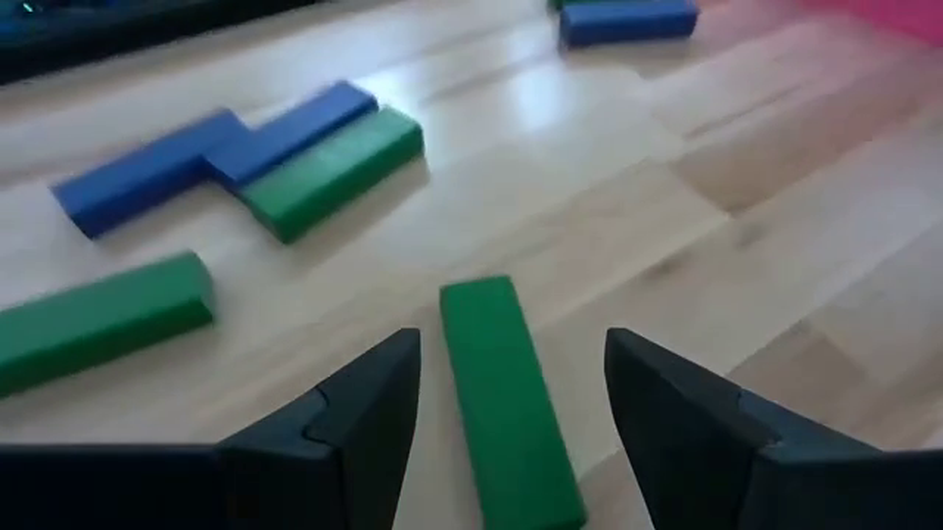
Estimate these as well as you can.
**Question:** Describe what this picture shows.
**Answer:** A black two-fingered gripper is over a light wooden surface with several green and blue rectangular blocks scattered on it.

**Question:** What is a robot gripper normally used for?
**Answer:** Grasping and moving objects

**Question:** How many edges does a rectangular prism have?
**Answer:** Twelve

**Question:** In the image from the wrist camera, what shift lines the gripper up on the green block near (x=504, y=405), in inches?
**Answer:** left: 0.1 inches, down: 1.0 inches

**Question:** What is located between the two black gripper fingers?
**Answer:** A green block

